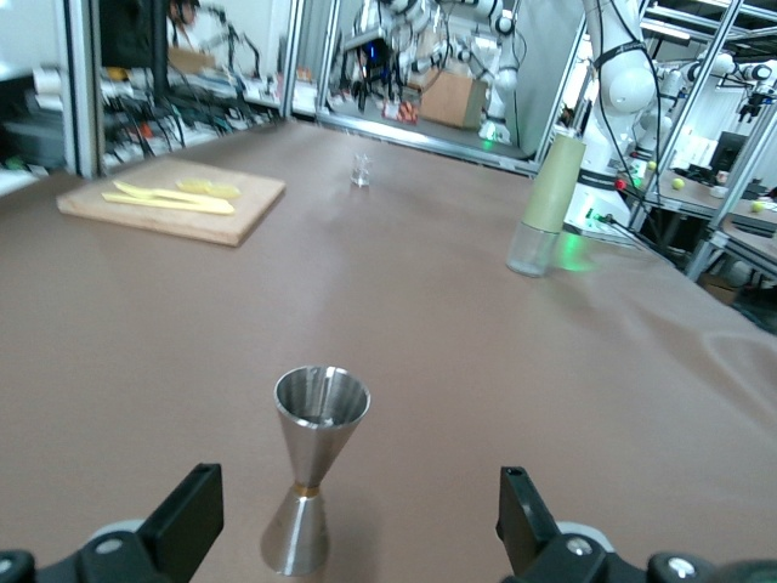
> The gripper needs to line up with the jigger; what side-to-side move does that take in millimetres? Leave out the unit. Use signs: + is left.
28
> how far is the jigger in front of gripper along the direction its pointing
Measure in millimetres. Leave out the unit.
90
